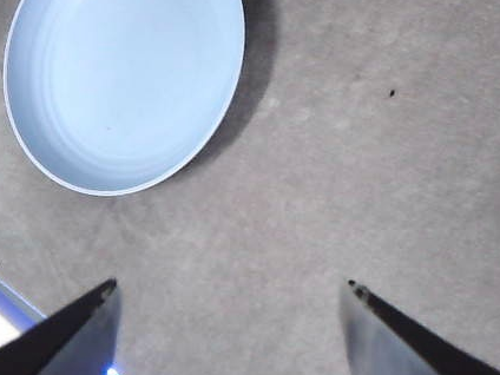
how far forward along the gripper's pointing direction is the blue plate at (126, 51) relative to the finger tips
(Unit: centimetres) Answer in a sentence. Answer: Looking down the gripper's axis, the fingertips are behind the blue plate at (126, 51) by 29 centimetres.
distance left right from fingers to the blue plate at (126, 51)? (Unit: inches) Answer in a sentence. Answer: Lining my fingers up with the blue plate at (126, 51) takes a sideways move of 3 inches to the left.
